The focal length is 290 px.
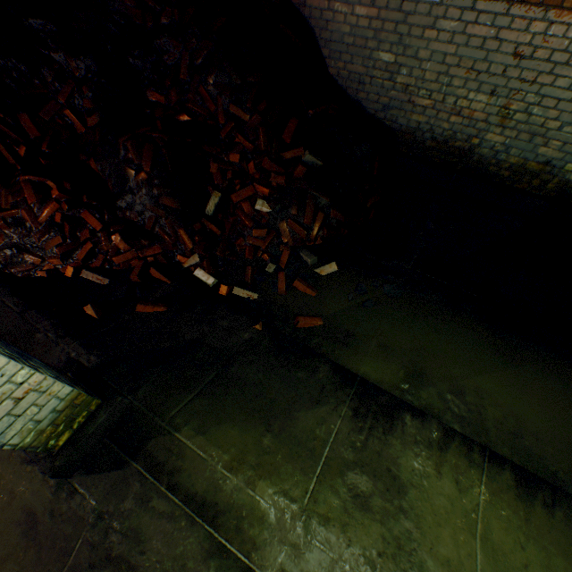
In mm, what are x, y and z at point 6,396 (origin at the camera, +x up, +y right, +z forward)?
(-599, -1514, 1551)

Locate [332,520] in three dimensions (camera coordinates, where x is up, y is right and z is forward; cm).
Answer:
(-169, 34, 206)

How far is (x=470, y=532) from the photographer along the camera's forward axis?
221cm

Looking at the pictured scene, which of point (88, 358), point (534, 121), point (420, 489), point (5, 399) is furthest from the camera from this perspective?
point (534, 121)

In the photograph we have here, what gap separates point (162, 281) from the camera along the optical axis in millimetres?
3596

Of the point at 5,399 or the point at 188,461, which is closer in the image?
the point at 5,399

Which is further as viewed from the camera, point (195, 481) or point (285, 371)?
point (285, 371)

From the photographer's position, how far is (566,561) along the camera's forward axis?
84.4 inches

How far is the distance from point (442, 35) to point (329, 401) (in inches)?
159

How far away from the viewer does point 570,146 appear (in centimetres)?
319

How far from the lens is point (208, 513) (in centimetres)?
205

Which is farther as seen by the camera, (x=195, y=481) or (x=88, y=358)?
(x=88, y=358)

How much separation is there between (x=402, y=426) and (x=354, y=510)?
2.84 feet

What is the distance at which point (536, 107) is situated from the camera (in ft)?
10.2

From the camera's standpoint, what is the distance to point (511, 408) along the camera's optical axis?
9.52 feet

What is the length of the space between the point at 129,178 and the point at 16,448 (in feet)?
9.36

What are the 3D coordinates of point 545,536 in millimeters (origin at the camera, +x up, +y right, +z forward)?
(-1959, 2028, 2234)

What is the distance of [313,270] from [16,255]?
3539 millimetres

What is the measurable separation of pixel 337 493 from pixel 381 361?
4.56 ft

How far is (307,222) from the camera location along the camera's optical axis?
384cm

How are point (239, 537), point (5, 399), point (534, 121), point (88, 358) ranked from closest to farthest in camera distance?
1. point (5, 399)
2. point (239, 537)
3. point (88, 358)
4. point (534, 121)

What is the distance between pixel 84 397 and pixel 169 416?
2.14 ft

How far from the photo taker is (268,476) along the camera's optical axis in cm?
220
